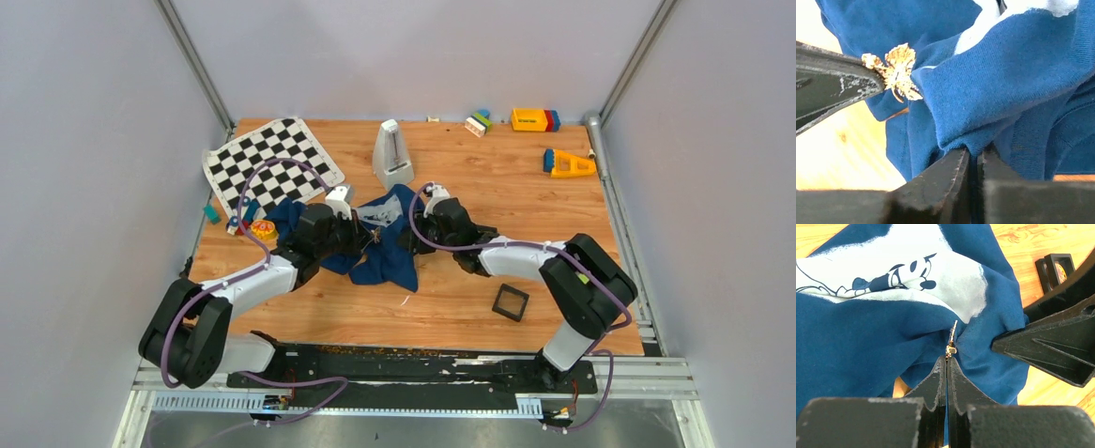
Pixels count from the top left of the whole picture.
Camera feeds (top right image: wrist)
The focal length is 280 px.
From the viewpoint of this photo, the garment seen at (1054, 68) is 11.1 cm away.
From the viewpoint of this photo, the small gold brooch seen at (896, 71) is 16.4 cm away.
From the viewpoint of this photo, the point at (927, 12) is 23.2 cm away.
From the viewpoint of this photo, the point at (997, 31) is 11.8 cm away.
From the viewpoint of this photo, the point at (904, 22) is 24.9 cm away.
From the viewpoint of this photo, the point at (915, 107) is 22.3 cm away.
